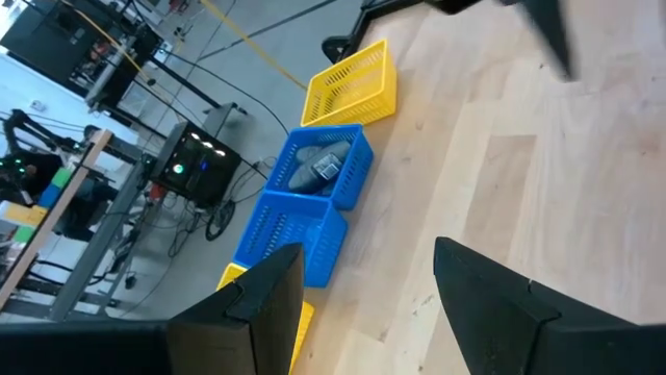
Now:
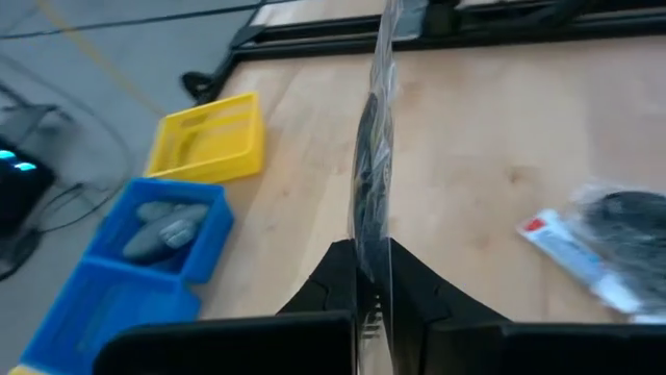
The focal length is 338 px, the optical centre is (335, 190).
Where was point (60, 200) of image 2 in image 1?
[244, 177]
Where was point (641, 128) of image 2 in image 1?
out of view
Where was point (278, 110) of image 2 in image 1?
[409, 54]
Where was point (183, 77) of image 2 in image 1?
[324, 44]
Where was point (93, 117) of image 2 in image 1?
[260, 108]
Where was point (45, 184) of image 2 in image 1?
[234, 166]
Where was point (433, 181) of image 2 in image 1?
[584, 90]
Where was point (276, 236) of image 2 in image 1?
[411, 166]
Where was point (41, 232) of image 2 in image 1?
[234, 203]
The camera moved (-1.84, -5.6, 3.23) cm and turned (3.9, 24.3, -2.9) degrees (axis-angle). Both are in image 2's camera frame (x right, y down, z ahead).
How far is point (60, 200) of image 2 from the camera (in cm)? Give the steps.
Same point in image 1: (244, 177)
Lens distortion: small
Without the rotation = (244, 177) rotated by (-3.9, -24.3, 2.9) degrees = (58, 190)
Parallax in y = 190 - 200 = -10 px
Pixels from centre = 190 - 190 = 0 px
Depth = (focal length * move down - pixels from centre * move ahead) / parallax = (338 * (-5.6) - 0 * 3.23) / (-10) = (-1892.8 - 0) / (-10) = -1892.8 / (-10) = 189.3 cm
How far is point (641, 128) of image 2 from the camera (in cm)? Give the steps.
Same point in image 1: out of view, so can't triangulate
Depth by eye ~ 34.8 cm
